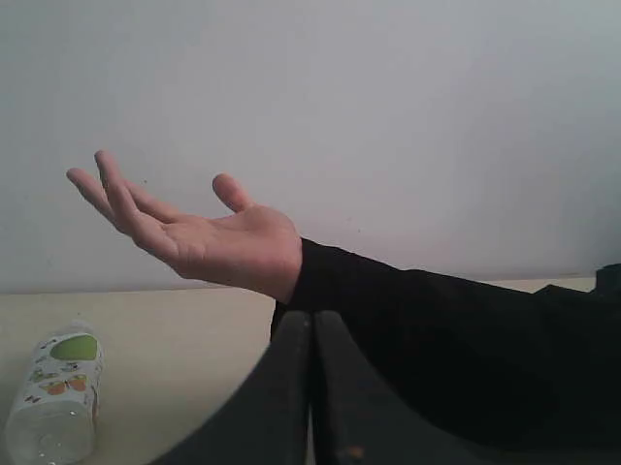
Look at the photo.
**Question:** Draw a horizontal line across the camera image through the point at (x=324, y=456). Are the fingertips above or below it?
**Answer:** above

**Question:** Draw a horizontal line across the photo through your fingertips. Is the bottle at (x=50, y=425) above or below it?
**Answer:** below

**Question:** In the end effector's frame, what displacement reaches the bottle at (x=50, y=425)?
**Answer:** 7.9in left, 8.5in down and 7.8in forward

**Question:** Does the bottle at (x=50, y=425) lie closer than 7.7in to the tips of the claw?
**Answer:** no

